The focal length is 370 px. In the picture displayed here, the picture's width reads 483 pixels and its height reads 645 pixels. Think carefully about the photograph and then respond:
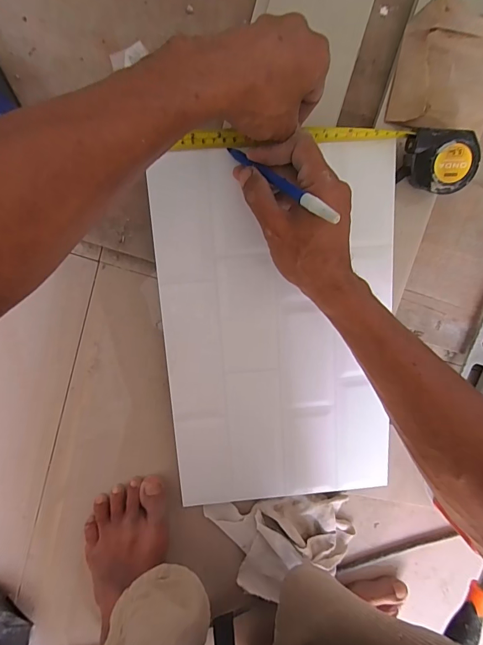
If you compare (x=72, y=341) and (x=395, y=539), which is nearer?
(x=72, y=341)

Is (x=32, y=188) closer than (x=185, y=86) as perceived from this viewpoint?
Yes

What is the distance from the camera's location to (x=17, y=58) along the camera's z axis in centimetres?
36.7

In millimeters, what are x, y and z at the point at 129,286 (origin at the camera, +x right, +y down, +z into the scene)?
(-127, -41, 423)

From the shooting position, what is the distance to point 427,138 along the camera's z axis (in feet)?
1.15

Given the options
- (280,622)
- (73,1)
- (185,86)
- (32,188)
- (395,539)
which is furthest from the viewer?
(395,539)

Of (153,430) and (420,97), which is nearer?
(420,97)

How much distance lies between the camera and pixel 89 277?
1.351 feet

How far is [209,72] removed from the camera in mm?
227

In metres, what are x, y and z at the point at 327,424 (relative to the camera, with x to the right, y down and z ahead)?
(0.101, 0.119, 0.435)

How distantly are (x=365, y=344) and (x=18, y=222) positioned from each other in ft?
0.86

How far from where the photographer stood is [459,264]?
0.43m

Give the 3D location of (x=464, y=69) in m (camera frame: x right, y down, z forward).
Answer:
(0.228, -0.258, 0.381)

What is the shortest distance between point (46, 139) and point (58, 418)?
0.35 m

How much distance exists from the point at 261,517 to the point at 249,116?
1.425ft

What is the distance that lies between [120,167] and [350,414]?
353mm

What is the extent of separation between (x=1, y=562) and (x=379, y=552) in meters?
0.48

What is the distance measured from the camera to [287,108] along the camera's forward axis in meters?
0.28

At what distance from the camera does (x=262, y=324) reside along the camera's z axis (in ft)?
1.32

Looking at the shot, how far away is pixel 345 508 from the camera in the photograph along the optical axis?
0.49 m

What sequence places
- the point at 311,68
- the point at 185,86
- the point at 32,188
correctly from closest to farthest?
the point at 32,188 → the point at 185,86 → the point at 311,68

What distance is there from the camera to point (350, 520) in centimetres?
48.3

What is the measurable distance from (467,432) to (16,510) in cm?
49.5
